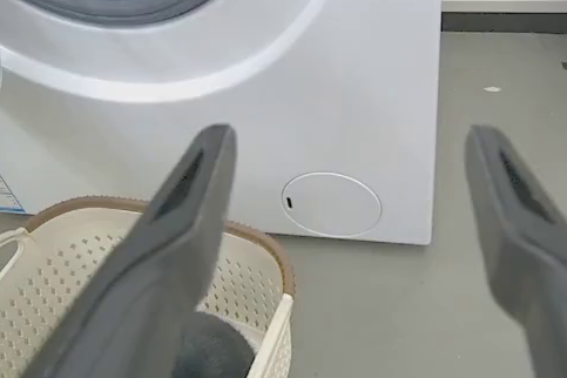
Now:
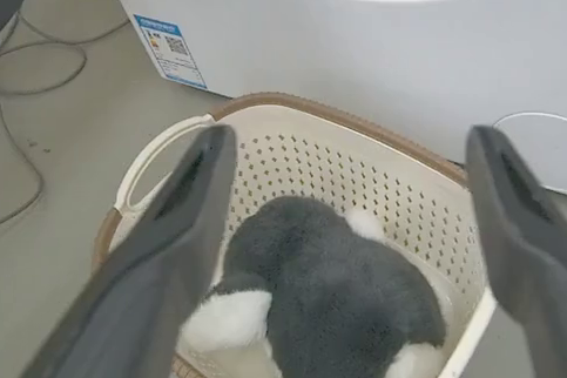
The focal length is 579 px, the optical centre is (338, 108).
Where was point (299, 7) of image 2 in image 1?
[98, 117]
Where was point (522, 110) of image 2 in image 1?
[304, 172]
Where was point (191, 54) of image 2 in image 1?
[4, 180]
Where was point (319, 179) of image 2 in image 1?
hidden
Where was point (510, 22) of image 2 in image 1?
[269, 103]
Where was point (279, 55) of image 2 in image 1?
[88, 164]
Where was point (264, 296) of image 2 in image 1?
out of view
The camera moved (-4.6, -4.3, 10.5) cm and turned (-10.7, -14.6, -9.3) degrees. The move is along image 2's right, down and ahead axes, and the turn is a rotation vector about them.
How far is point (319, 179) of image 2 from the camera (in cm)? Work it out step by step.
In image 1: hidden, so can't triangulate
Estimated depth ≈ 59.5 cm
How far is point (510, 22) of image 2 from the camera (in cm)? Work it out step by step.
In image 1: (269, 103)
Lens distortion: small
Corrected for the turn = (269, 103) rotated by (10.7, 14.6, 9.3) degrees = (428, -6)
Disparity in x = 428 - 510 = -82 px
Pixels from centre = 428 - 338 = 90 px
Depth = (focal length × move right - pixels from centre × move ahead) / disparity = (579 × (-4.6) - 90 × 10.5) / (-82) = (-2663.4 - 945) / (-82) = -3608.4 / (-82) = 44.0 cm
